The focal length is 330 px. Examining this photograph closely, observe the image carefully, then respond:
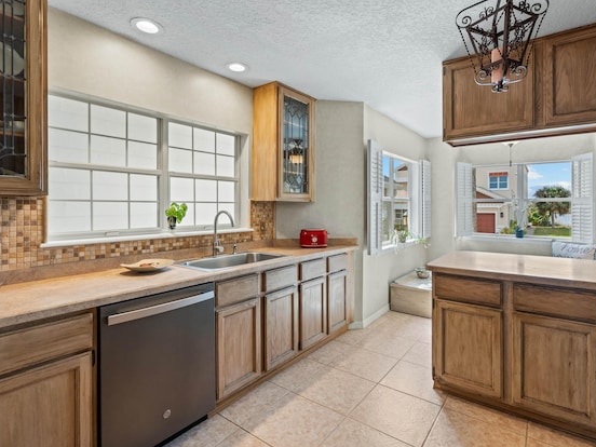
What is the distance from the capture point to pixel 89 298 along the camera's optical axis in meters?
1.59

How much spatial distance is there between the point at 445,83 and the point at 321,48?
106 centimetres

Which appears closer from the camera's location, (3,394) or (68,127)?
(3,394)

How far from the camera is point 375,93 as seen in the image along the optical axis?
3.40m

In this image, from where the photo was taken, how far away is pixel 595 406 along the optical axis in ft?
5.84

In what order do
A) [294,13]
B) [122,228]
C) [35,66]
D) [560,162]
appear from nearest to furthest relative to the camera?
[35,66] → [294,13] → [122,228] → [560,162]

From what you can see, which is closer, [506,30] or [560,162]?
[506,30]

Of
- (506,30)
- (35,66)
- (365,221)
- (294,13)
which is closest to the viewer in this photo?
(506,30)

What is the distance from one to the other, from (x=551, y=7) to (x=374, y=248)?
254cm

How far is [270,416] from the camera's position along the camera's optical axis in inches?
85.1

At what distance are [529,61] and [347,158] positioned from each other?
72.5 inches

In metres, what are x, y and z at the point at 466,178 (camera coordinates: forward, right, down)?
(5.17, 2.74, -0.73)

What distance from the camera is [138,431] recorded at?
5.79 ft

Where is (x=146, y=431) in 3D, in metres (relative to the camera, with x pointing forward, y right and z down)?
(1.79, -0.81, 1.12)

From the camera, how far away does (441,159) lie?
5.38m

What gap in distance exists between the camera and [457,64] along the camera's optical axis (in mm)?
2550

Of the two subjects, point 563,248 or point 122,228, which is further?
point 563,248

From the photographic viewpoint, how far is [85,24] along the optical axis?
216cm

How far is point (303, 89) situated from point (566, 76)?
2.14 metres

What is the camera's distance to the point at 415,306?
411 centimetres

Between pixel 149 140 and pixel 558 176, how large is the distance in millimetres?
5269

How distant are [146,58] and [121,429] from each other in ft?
7.94

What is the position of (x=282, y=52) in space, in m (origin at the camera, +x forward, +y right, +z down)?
(2.55, -0.12, -1.34)
